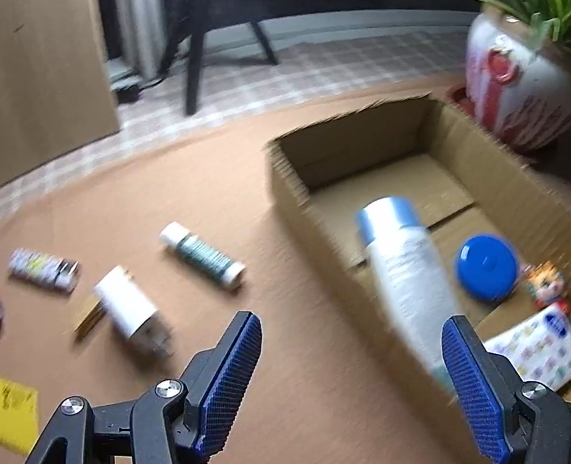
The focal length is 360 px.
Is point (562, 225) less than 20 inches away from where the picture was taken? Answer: Yep.
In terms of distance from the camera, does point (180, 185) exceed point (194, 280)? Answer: Yep.
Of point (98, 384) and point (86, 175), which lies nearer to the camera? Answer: Point (98, 384).
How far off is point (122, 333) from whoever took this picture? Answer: 8.9 inches.
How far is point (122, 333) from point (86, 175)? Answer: 6.8 inches.
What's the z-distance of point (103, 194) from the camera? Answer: 11.7 inches.
